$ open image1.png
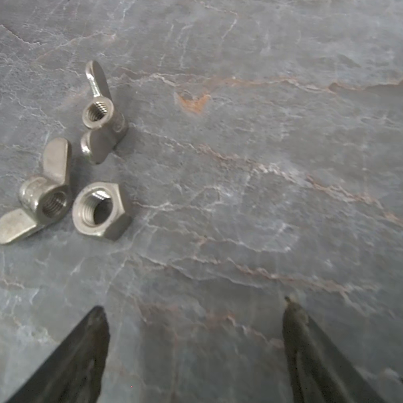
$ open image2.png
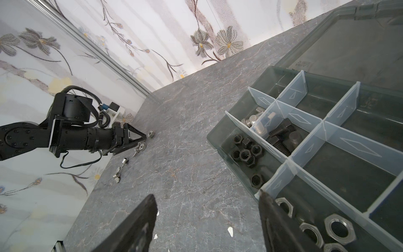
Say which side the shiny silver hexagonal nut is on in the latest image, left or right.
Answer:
right
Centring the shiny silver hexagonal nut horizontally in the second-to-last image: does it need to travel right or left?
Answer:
right
